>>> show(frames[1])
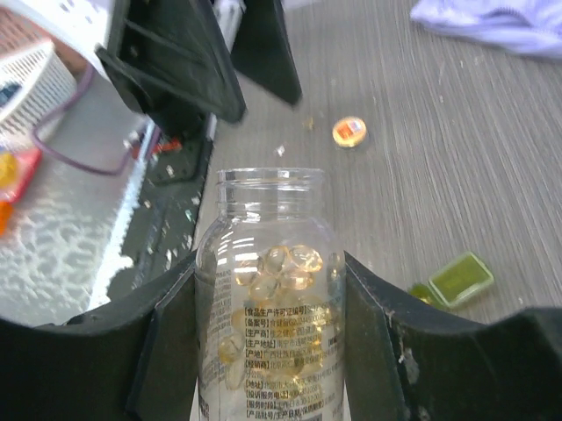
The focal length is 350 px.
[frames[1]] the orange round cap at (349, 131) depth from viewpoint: 0.382 m
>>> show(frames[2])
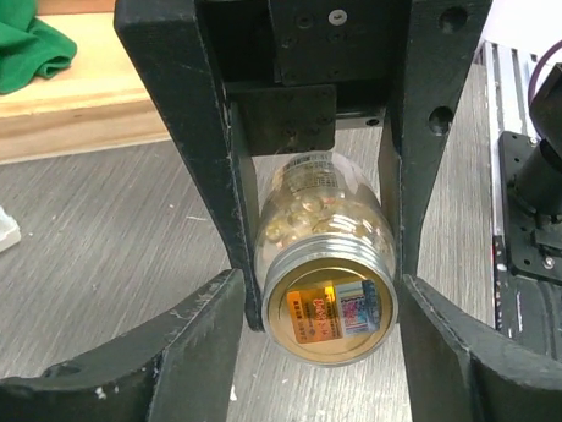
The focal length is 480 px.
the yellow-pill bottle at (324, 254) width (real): 0.047 m
